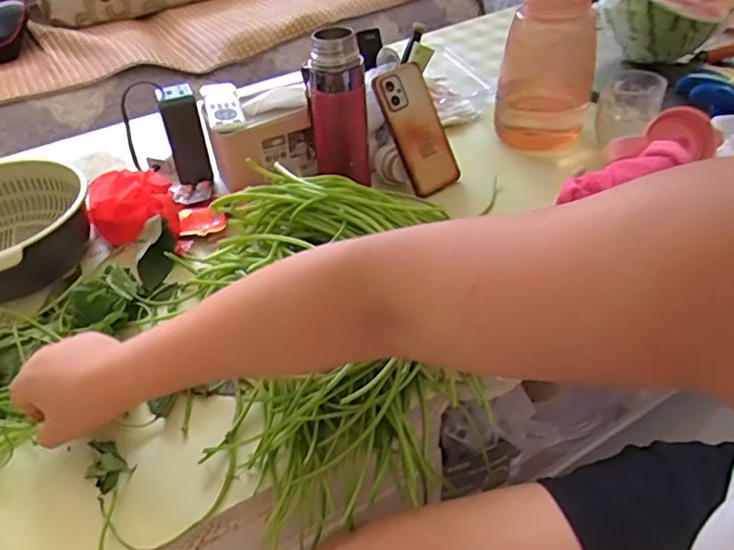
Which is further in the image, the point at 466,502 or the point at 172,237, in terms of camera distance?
the point at 172,237

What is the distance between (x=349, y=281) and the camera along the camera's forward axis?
361mm

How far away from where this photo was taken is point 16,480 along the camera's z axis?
453mm

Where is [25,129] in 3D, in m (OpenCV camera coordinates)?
(-0.754, -0.322, 1.213)

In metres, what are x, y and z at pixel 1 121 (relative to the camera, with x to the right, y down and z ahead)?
(-0.797, -0.334, 1.195)

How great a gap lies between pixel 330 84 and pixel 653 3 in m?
0.624

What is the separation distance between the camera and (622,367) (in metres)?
0.276

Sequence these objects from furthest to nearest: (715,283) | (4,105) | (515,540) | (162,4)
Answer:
(162,4), (4,105), (515,540), (715,283)

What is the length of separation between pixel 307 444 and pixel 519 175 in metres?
0.481

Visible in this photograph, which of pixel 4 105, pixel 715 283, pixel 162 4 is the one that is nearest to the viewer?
pixel 715 283

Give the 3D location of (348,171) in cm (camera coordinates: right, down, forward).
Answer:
(-2.4, -12.7, 70.3)

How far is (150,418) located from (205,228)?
267 millimetres

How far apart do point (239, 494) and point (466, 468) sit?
353 millimetres

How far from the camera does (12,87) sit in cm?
129.9

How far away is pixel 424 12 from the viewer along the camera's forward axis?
1.688 meters

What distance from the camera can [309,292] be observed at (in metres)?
0.371

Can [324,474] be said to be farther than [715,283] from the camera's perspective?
Yes

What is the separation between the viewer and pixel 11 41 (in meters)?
1.345

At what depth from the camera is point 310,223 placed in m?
0.573

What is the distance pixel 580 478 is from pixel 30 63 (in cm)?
153.8

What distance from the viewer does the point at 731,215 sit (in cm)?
23.1

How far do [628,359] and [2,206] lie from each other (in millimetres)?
760

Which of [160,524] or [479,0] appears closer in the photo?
[160,524]
